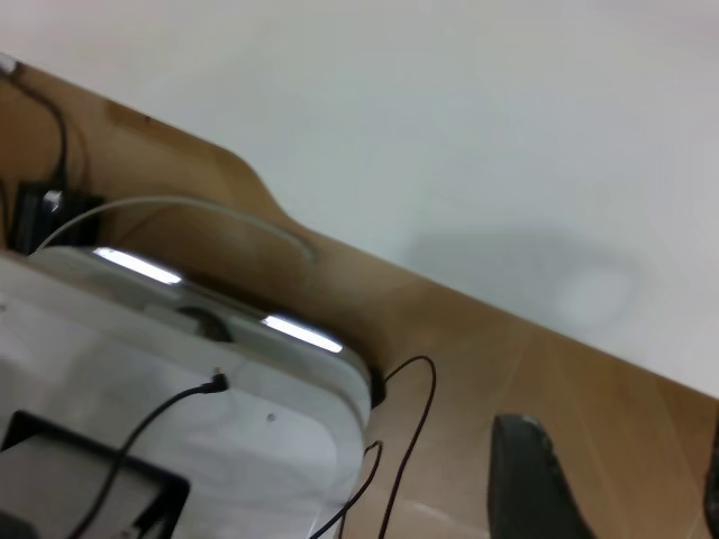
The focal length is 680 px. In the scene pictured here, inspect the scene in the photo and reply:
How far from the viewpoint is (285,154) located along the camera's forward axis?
0.407m

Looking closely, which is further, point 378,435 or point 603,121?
point 378,435

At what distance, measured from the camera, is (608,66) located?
0.393 meters

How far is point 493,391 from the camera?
1.171m

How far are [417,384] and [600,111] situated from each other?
835 millimetres

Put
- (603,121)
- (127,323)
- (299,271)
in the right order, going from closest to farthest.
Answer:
(603,121), (127,323), (299,271)

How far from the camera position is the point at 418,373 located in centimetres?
117.8

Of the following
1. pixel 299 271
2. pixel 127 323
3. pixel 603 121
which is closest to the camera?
pixel 603 121

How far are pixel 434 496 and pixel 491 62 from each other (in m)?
0.969

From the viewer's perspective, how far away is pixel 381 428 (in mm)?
1192

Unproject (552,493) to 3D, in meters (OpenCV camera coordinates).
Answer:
(0.027, 0.030, 0.094)

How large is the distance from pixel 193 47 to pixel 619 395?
3.236 ft

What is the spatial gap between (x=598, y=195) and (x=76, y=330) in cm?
53.8

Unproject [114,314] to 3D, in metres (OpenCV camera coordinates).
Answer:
(-0.246, 0.041, 0.706)

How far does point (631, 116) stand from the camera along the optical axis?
1.294 ft

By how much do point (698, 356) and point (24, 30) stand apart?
44.3 cm

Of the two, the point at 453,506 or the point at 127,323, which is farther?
the point at 453,506

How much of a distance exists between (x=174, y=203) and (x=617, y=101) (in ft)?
2.928

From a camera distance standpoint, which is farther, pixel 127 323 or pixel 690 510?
pixel 690 510

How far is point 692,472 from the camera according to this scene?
1173 mm

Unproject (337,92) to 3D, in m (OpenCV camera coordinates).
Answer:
(-0.009, -0.108, 0.403)

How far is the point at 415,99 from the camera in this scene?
40.0 cm

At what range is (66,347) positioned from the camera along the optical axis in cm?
71.1
